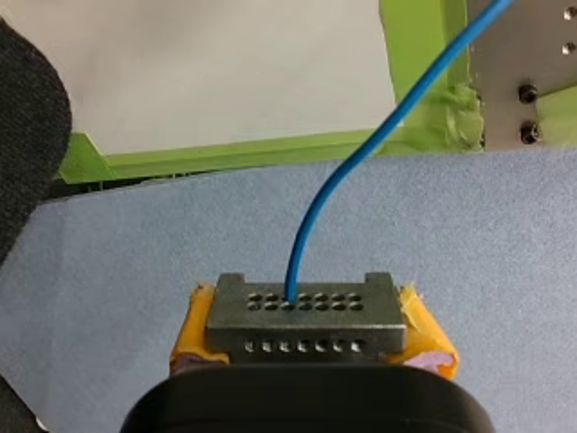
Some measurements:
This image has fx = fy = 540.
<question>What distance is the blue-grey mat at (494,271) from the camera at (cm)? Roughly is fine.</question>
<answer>about 45 cm</answer>
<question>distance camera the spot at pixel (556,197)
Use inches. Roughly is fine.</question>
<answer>about 16 in</answer>
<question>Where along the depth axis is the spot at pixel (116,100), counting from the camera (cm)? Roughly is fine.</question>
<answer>about 40 cm</answer>
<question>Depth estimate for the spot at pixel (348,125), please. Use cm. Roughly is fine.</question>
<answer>about 37 cm</answer>
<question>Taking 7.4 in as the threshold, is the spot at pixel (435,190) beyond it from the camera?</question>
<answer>yes</answer>
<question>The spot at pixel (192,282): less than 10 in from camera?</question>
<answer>no</answer>
